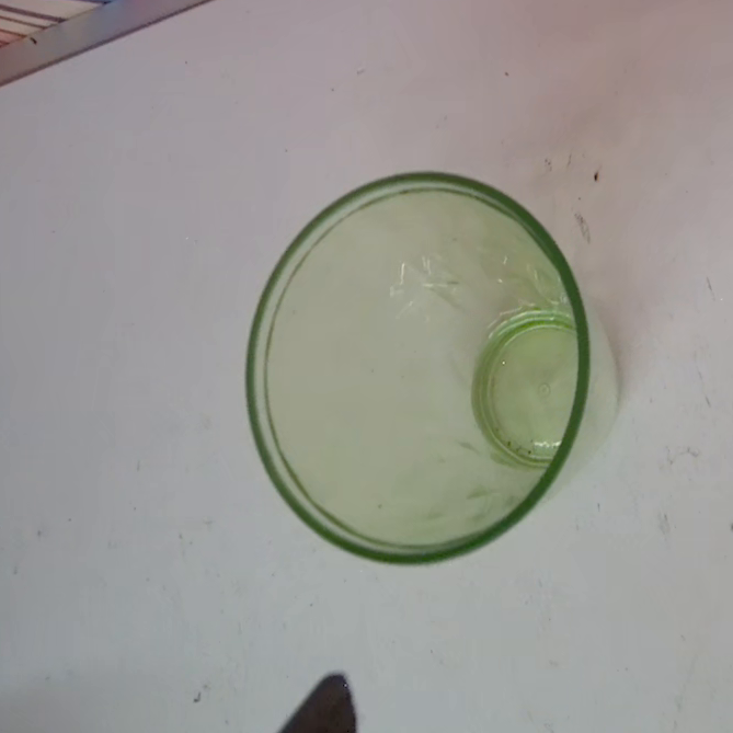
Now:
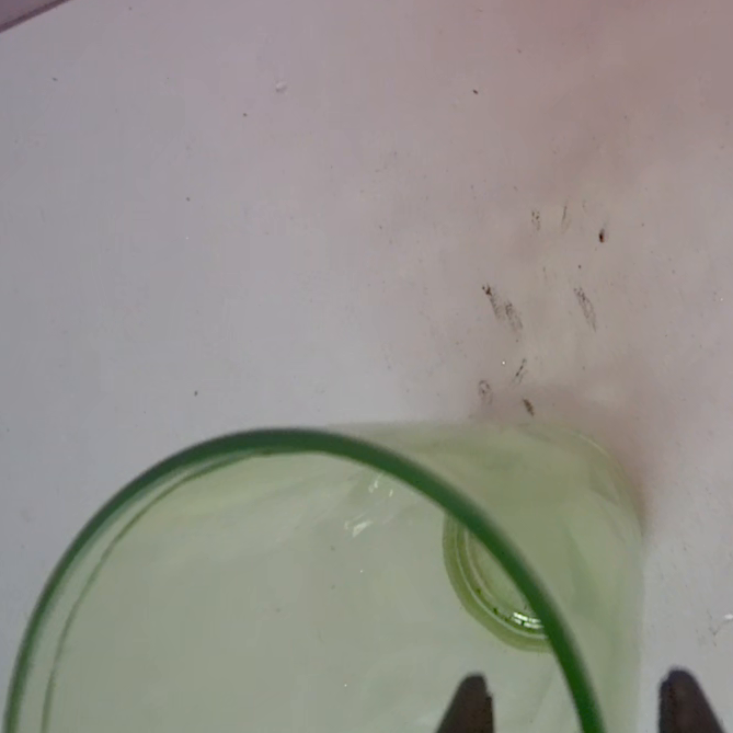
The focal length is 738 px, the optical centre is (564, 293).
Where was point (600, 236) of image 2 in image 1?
[595, 176]
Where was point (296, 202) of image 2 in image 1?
[369, 153]
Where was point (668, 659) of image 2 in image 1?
[637, 482]
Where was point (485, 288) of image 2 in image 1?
hidden
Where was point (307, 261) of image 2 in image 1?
hidden
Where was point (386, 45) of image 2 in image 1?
[441, 41]
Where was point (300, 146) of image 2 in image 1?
[374, 112]
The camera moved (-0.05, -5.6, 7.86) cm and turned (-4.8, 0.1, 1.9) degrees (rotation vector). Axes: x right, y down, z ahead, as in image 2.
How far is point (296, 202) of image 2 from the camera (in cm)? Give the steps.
In image 1: (369, 153)
Lens distortion: small, but non-square pixels can throw off triangulation
Depth: about 25.2 cm
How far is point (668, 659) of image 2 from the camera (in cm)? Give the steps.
In image 1: (637, 482)
Lens distortion: small, but non-square pixels can throw off triangulation
Depth: about 21.4 cm
